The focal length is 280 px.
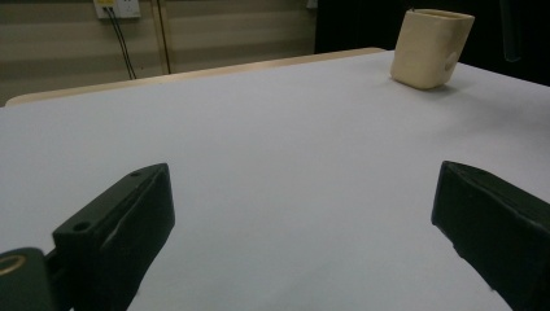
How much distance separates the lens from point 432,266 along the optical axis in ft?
0.620

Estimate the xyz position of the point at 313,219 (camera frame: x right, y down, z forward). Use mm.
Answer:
(29, 49, 218)

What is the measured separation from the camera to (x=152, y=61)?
4.640ft

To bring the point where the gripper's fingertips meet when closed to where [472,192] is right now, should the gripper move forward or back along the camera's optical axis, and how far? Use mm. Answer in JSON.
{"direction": "back", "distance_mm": 36}

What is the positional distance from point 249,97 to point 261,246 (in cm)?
25.1

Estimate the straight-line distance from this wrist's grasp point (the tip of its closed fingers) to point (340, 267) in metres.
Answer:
0.103

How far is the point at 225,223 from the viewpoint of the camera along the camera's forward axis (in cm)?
21.0

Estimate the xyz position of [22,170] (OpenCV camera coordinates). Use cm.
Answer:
(-22.4, 1.3, 24.8)

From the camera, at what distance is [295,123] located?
343 millimetres

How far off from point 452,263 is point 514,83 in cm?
49.7

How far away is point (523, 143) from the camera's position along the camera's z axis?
0.335 meters

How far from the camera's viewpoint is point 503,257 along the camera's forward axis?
0.069 meters

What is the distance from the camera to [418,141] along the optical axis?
323 millimetres

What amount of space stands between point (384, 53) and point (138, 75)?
1.223 metres

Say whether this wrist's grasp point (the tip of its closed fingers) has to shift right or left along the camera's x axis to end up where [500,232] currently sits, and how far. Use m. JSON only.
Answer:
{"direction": "right", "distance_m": 0.046}

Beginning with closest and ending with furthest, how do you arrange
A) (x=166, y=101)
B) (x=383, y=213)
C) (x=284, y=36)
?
(x=383, y=213) < (x=166, y=101) < (x=284, y=36)

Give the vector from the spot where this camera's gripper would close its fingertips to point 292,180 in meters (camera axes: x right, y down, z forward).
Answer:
(0.006, 0.015, 0.140)

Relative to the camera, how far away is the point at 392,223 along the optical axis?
21.9cm

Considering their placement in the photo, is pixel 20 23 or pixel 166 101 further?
pixel 20 23

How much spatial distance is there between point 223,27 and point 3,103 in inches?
41.31

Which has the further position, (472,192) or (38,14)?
(38,14)

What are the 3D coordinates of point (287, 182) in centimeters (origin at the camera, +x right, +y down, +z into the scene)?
(1.1, 2.3, 25.2)

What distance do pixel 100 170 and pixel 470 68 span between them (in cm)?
68.0

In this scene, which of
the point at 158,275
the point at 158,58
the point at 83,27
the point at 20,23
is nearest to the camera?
the point at 158,275

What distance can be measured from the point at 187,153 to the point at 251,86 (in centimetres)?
19.3

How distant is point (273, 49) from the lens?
1.802 m

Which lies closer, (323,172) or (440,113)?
(323,172)
